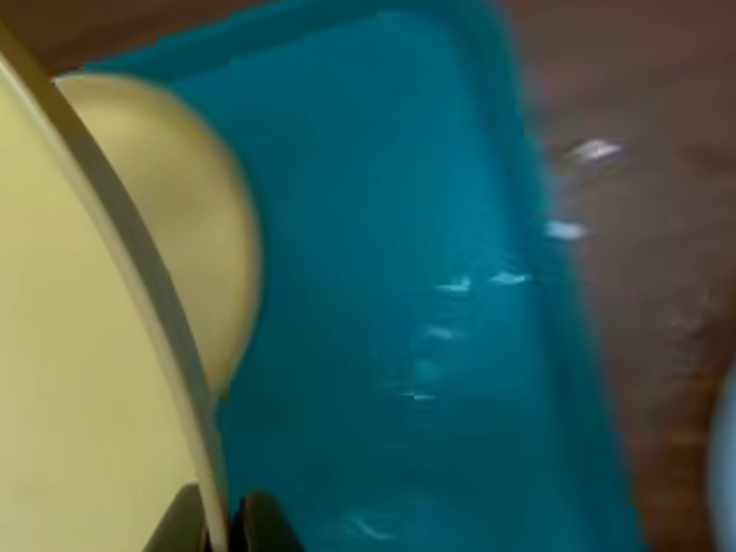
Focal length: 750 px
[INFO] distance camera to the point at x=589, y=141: 312 mm
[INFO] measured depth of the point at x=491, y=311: 310 mm
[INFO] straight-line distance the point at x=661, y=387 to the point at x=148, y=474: 246 mm
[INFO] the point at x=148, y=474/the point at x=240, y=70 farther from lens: The point at x=240, y=70
